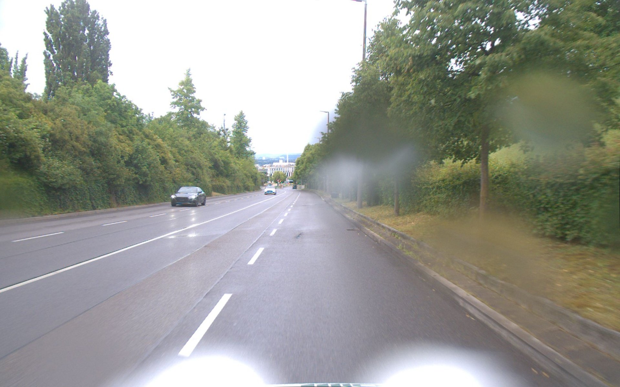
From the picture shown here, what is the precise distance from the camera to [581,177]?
26.3 feet

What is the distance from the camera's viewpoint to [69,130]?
25665 millimetres

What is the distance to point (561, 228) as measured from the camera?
29.1ft

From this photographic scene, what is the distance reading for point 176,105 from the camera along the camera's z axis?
223ft

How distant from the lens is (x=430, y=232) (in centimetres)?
1374

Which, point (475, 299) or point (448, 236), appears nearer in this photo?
point (475, 299)

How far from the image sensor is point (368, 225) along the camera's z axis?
1947 cm

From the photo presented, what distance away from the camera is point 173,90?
6739 centimetres

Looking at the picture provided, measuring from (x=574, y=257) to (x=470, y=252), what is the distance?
81.6 inches

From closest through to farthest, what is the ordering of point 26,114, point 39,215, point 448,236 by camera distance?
point 448,236, point 39,215, point 26,114

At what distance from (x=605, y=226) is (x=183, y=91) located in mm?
64729

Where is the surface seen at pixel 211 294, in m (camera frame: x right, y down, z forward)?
(-1.51, 1.45, 7.60)

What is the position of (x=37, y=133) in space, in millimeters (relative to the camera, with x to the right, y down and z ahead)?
(-12350, -2397, 23246)

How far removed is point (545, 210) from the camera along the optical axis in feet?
31.0

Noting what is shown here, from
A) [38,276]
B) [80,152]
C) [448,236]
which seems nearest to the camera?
[38,276]

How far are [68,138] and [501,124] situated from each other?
2033 cm

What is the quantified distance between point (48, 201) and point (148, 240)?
11.2 m

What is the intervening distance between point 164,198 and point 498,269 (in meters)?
36.7

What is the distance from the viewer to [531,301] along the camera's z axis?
20.1 ft

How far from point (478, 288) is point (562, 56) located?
5334 mm

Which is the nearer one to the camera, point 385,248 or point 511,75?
point 511,75

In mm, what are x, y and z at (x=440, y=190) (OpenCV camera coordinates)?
(3974, 11, 16487)

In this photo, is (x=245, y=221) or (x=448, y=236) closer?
(x=448, y=236)
